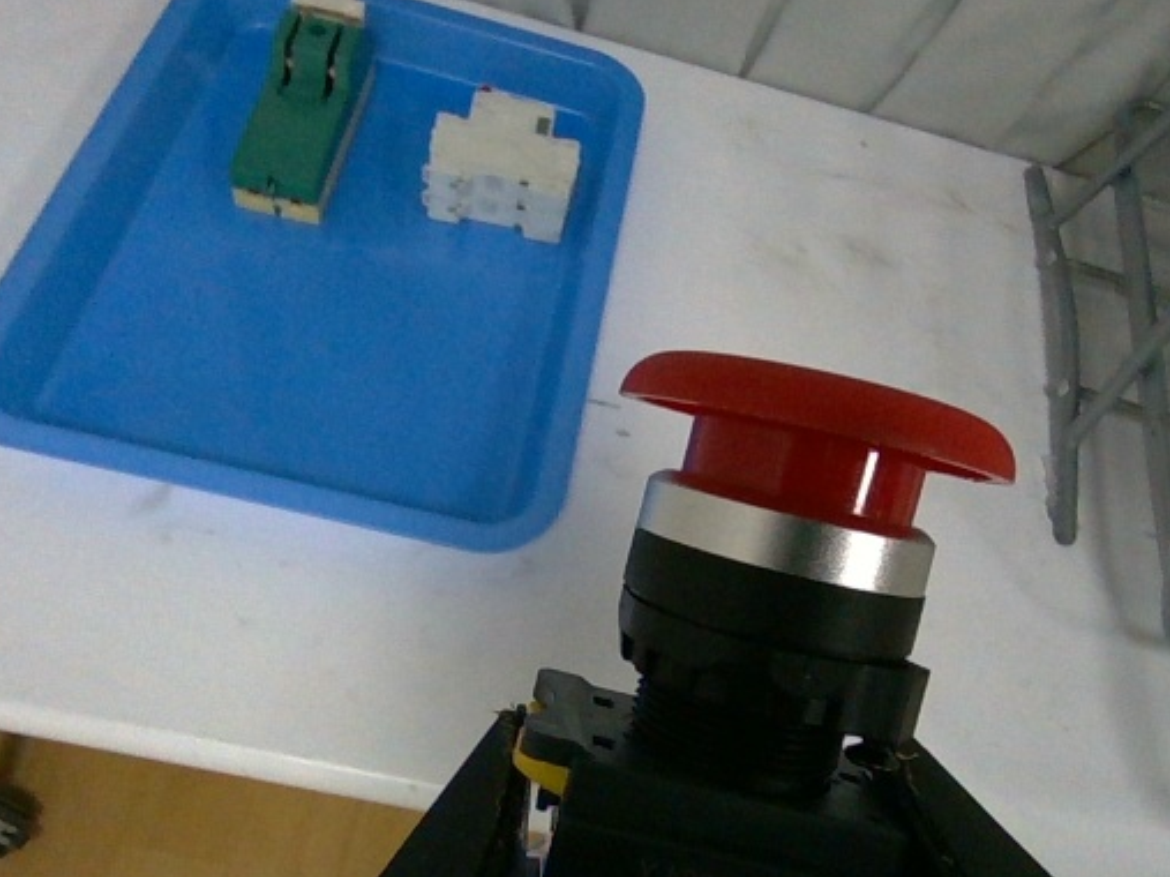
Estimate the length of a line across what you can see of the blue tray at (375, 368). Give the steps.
Actual size ≈ 26.3 cm
Edges: (59, 185), (600, 306)
Size in the image = √((600 - 59)² + (306 - 185)²) = 554 px
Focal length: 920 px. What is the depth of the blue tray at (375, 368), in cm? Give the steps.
Distance from the camera = focal length · actual size / size in the image = 920 · 26.3 / 554 = 43.7 cm
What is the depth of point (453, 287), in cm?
47.9
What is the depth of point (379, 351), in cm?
45.4
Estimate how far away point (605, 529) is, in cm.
43.6
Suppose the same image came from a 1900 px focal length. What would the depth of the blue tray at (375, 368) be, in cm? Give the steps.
Distance from the camera = focal length · actual size / size in the image = 1900 · 26.3 / 554 = 90.2 cm
